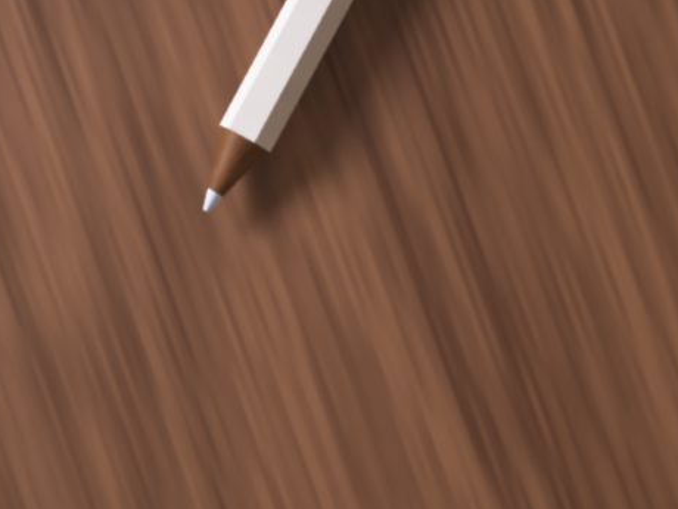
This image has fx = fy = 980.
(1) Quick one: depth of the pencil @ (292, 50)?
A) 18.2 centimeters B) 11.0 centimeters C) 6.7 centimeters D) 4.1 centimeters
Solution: A) 18.2 centimeters
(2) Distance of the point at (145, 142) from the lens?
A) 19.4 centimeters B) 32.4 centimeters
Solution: A) 19.4 centimeters
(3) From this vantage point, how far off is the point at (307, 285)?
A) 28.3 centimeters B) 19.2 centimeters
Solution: B) 19.2 centimeters
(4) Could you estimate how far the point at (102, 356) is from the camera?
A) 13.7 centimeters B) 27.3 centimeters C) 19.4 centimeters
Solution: C) 19.4 centimeters
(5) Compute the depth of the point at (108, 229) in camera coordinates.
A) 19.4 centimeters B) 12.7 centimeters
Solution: A) 19.4 centimeters
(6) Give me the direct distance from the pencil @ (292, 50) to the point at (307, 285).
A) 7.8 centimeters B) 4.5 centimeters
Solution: B) 4.5 centimeters
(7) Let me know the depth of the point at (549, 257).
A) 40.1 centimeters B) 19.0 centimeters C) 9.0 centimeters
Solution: B) 19.0 centimeters
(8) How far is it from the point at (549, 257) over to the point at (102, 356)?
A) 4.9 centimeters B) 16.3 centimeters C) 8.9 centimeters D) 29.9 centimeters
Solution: C) 8.9 centimeters
